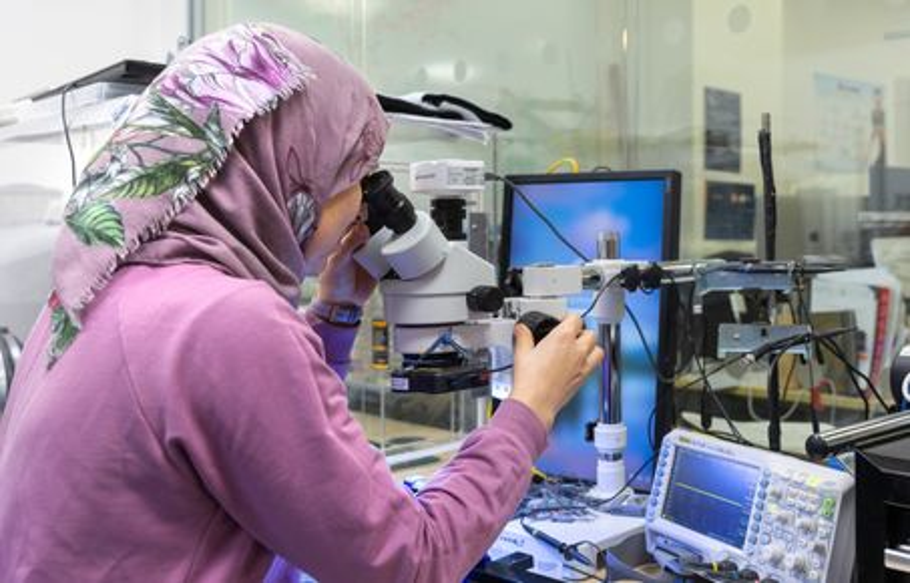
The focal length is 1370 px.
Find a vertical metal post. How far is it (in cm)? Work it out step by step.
Location: (609, 344)
Edge pixels: (607, 232), (611, 423)
Span in pixels = √((611 − 607)² + (423 − 232)²) = 191 px
Physical span ≈ 25.0 cm
Depth = focal length × physical span / span in pixels = 1370 × 25.0 / 191 = 179.3 cm
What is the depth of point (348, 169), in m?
1.34
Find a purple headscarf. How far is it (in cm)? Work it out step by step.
Location: (217, 165)
Edge pixels: (53, 294), (354, 73)
Span in pixels = √((354 − 53)² + (294 − 73)²) = 373 px
Physical span ≈ 34.7 cm
Depth = focal length × physical span / span in pixels = 1370 × 34.7 / 373 = 127.5 cm
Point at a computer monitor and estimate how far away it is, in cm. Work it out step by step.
Location: (653, 312)
Edge pixels: (593, 175), (637, 485)
Span in pixels = √((637 − 593)² + (485 − 175)²) = 313 px
Physical span ≈ 44.4 cm
Depth = focal length × physical span / span in pixels = 1370 × 44.4 / 313 = 194.3 cm
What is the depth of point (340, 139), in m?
1.32
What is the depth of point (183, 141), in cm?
125.2
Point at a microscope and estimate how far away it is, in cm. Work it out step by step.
Location: (473, 302)
Edge pixels: (364, 198), (625, 431)
Span in pixels = √((625 − 364)² + (431 − 198)²) = 350 px
Physical span ≈ 38.1 cm
Depth = focal length × physical span / span in pixels = 1370 × 38.1 / 350 = 149.1 cm
